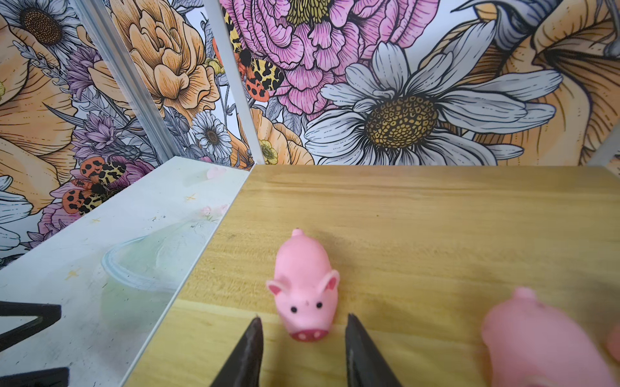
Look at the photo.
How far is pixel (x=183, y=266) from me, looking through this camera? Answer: 35.0cm from the camera.
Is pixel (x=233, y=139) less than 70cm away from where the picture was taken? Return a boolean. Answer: true
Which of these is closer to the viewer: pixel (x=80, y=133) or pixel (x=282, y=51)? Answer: It looks like pixel (x=282, y=51) is nearer.
